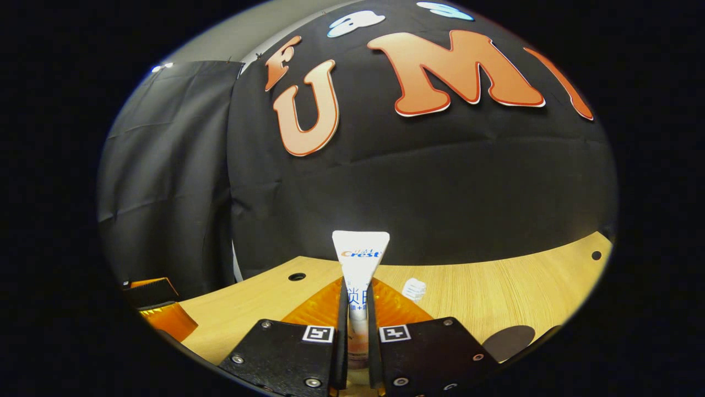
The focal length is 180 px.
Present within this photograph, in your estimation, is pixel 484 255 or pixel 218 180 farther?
pixel 218 180

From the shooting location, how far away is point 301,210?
1.817 ft

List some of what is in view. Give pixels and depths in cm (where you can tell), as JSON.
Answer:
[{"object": "wall", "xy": [430, 181], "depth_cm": 34.4}, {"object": "upright toothpaste", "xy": [359, 254], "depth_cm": 15.4}, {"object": "tabletop", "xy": [495, 292]}]

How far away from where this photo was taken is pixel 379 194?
0.42 meters

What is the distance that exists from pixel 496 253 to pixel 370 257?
1.185 feet

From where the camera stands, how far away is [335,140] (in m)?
0.43

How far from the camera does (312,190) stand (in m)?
0.52

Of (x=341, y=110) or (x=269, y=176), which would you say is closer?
(x=341, y=110)

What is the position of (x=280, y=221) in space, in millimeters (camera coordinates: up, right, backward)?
(-73, -262, -582)

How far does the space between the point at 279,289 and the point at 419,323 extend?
0.51 m

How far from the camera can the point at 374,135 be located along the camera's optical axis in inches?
14.78

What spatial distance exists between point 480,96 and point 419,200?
0.30 metres

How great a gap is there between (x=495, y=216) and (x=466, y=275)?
163 mm

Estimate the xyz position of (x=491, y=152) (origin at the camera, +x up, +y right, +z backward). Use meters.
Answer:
(0.112, 0.269, -0.254)

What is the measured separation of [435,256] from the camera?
38.7cm

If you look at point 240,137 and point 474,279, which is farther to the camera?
point 240,137

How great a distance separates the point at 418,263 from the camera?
420 millimetres

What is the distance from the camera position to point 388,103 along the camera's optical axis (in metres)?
0.33
